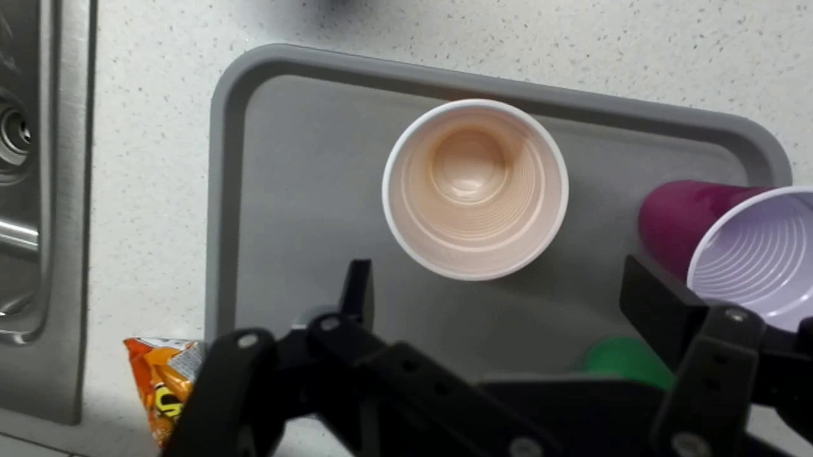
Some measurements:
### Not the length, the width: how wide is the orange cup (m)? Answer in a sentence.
To grasp the orange cup, the gripper must open about 0.092 m.

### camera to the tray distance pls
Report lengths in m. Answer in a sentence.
The tray sits 0.363 m from the camera.

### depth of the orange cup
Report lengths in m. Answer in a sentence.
The range from the camera to the orange cup is 0.347 m.

